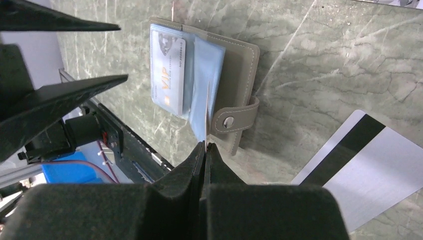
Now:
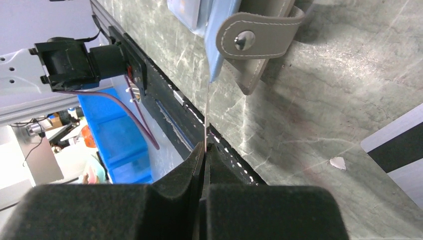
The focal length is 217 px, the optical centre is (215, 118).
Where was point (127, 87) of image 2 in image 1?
[99, 151]
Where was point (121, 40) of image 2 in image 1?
[96, 110]
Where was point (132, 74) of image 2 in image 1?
[107, 140]
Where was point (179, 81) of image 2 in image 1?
[157, 145]
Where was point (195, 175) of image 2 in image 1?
on the gripper
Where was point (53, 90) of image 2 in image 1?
[28, 163]
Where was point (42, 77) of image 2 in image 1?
[19, 154]
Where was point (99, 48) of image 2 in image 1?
[75, 119]
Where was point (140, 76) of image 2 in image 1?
[116, 141]
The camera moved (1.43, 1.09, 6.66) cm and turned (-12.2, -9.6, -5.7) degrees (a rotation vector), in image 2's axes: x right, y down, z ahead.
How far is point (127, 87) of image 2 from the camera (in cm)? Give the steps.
Same point in image 1: (99, 151)
Lens distortion: small
Without the rotation = (99, 151) rotated by (12.2, 9.6, 5.7) degrees = (142, 95)
Parallax in x = 142 - 127 = 15 px
Pixels from centre = 142 - 215 = -73 px
Depth = (focal length · move right - pixels from centre · move ahead) / parallax = (217 · 1.43 - (-73) · 6.66) / 15 = (310.31 - (-486.18)) / 15 = 796.49 / 15 = 53.1 cm
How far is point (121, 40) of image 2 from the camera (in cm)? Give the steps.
Same point in image 1: (96, 110)
Lens distortion: small
Without the rotation = (96, 110) rotated by (12.2, 9.6, 5.7) degrees = (140, 55)
Parallax in x = 140 - 121 = 19 px
Pixels from centre = 140 - 215 = -75 px
Depth = (focal length · move right - pixels from centre · move ahead) / parallax = (217 · 1.43 - (-75) · 6.66) / 19 = (310.31 - (-499.5)) / 19 = 809.81 / 19 = 42.6 cm
